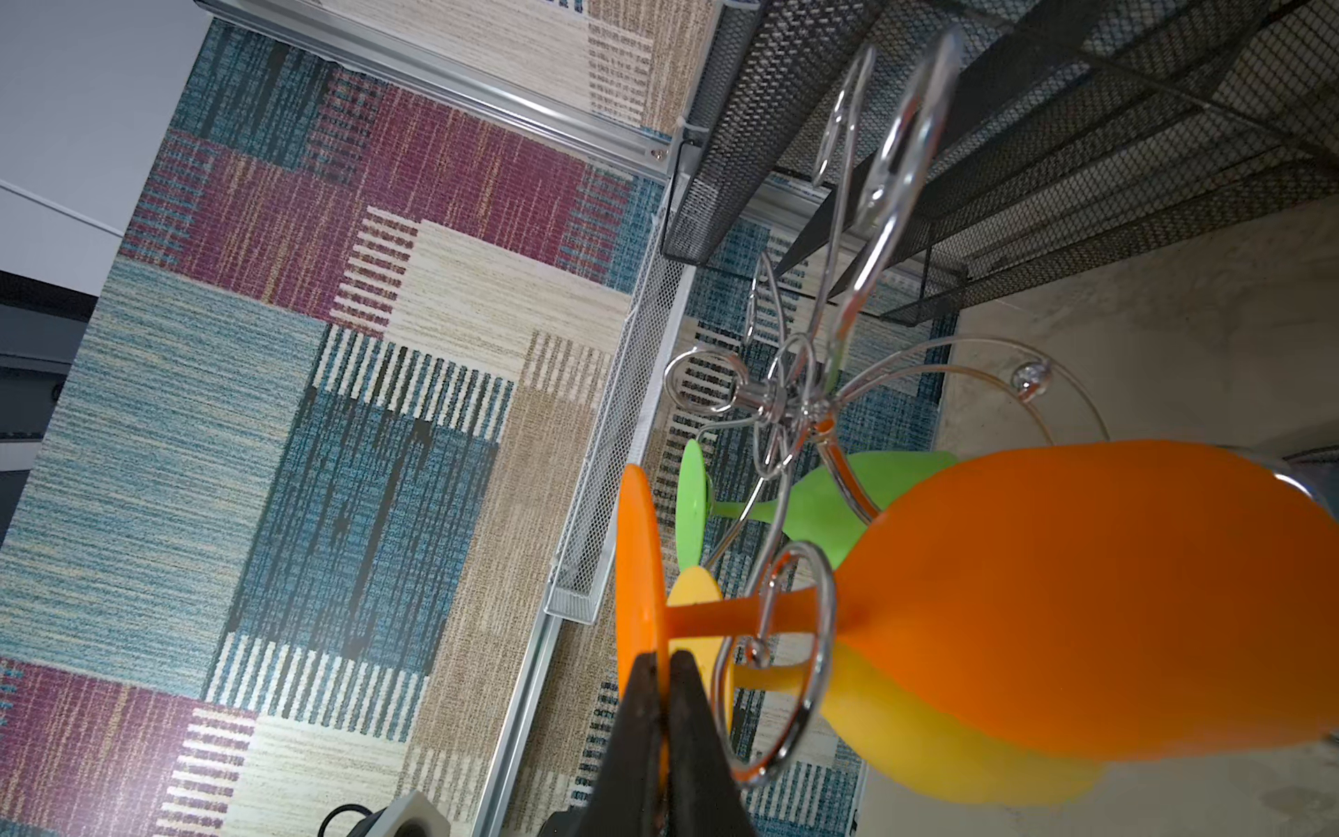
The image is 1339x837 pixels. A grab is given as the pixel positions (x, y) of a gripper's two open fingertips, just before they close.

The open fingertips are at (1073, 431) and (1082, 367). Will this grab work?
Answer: No

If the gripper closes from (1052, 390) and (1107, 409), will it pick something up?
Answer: Yes

